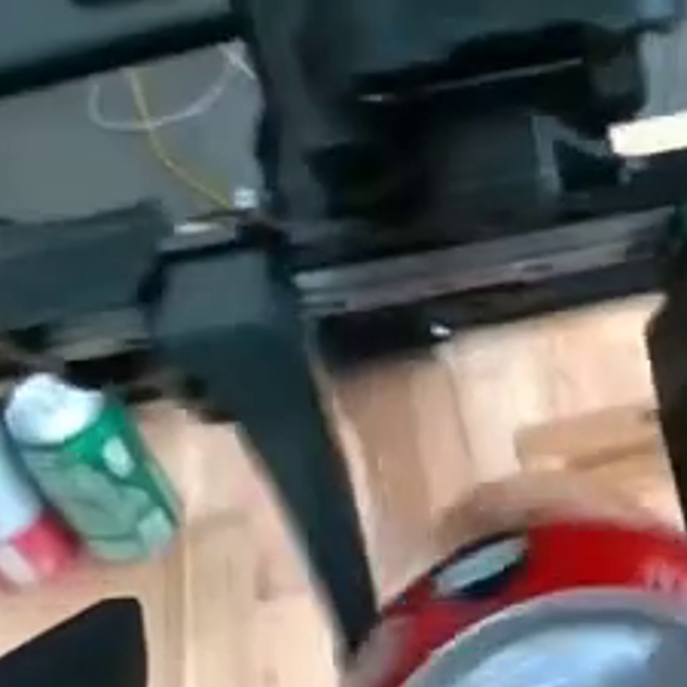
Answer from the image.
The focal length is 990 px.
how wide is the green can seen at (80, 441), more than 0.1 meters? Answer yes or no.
no
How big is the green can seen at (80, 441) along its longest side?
Maybe 0.130 meters.
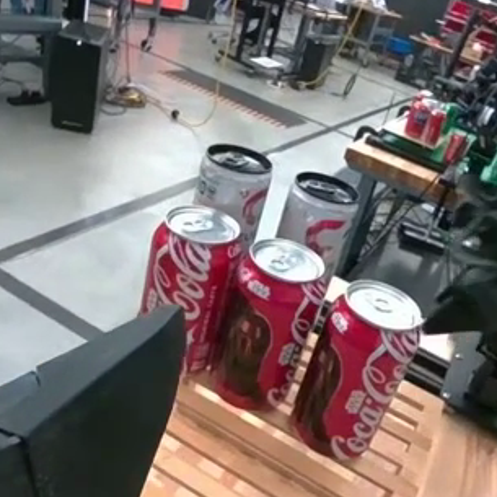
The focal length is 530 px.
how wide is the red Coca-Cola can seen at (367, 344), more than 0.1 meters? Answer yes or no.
no
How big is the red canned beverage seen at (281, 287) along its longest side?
Maybe 0.129 meters.
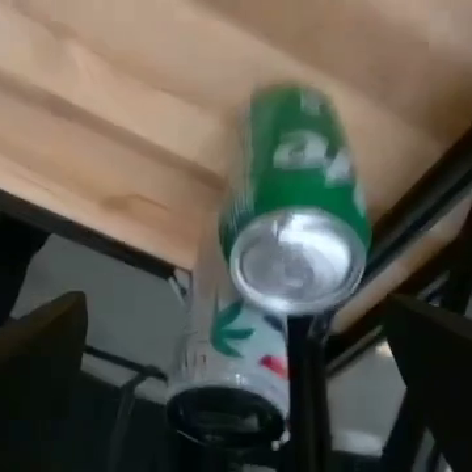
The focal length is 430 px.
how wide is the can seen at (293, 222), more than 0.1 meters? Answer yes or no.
no
